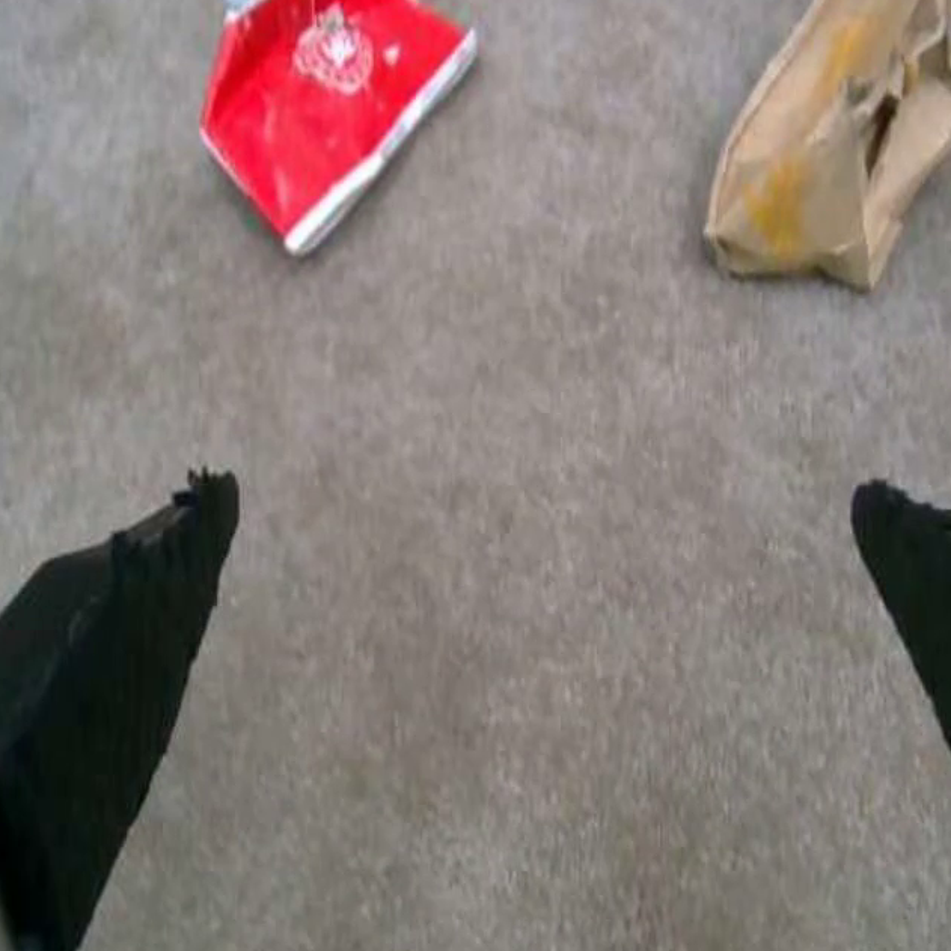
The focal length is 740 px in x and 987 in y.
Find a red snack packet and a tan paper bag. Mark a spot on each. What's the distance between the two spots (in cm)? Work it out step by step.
Red snack packet: at (332, 91), depth ≈ 37.7 cm
Tan paper bag: at (843, 149), depth ≈ 33.7 cm
Offset across the image ≈ 24.7 cm
Depth offset = 37.7 − 33.7 = 4.0 cm
Straight-line distance = √(offset across the image² + depth offset²) = √(24.7² + 4.0²) = 25.0 cm
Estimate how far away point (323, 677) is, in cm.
28.3
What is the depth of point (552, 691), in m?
0.29
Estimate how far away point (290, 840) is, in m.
0.26
